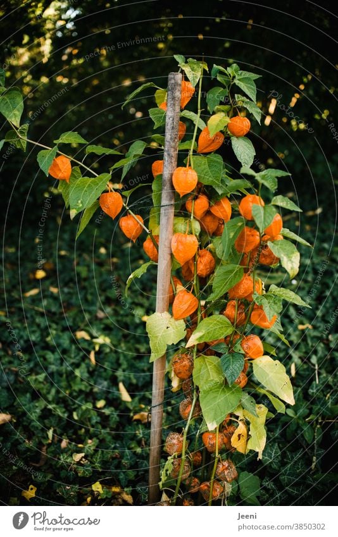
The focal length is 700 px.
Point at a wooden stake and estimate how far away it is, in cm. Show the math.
Pixel: (164, 272)
Endpoints: (151, 503), (173, 73)
Size in the image = √((173 − 151)² + (503 − 73)²) = 431 px
Actual size ≈ 85.0 cm
Depth = focal length × actual size / size in the image = 700 × 85.0 / 431 = 138.1 cm
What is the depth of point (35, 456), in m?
1.743
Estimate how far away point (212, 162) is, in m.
1.310
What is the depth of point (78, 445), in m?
1.794
